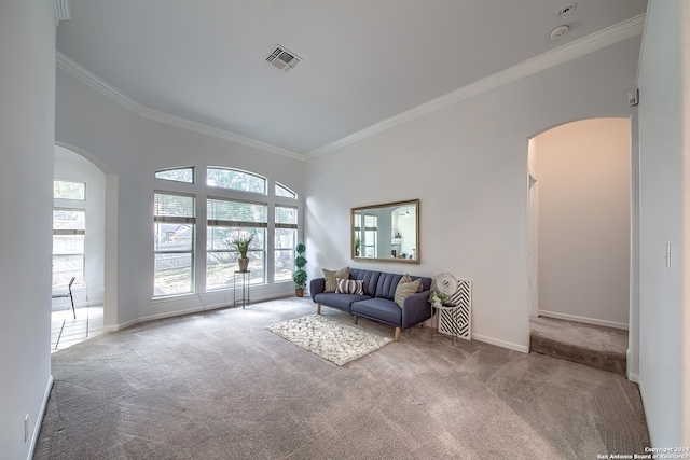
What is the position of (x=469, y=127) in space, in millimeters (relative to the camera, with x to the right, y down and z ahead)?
(1707, -1404, 3582)

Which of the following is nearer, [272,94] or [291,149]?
[272,94]

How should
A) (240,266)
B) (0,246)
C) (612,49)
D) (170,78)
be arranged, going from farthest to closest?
(240,266), (170,78), (612,49), (0,246)

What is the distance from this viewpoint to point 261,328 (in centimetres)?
395

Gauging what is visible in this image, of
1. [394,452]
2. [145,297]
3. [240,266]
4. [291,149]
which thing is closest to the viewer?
[394,452]

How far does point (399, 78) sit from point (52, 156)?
363 cm

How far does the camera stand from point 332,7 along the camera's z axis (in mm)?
2303

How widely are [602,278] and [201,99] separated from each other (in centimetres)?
627

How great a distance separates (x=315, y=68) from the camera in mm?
3131

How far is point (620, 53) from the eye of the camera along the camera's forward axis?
256 centimetres

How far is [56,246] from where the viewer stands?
5.05m

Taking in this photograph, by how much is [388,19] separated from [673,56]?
2033 millimetres

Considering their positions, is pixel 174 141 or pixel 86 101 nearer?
pixel 86 101

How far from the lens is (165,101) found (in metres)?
3.96

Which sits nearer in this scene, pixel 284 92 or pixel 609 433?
pixel 609 433

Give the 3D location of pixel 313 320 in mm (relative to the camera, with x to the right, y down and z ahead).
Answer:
(-516, 1470, 4242)

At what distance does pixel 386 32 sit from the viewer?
8.49 ft

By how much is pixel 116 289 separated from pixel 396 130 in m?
4.97

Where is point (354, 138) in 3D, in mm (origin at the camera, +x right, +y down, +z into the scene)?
(181, -1811, 5164)

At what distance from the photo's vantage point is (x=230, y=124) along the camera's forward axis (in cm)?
473

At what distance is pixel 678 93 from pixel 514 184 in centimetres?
218

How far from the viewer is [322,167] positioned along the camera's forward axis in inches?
233

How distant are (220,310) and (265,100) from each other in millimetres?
3757
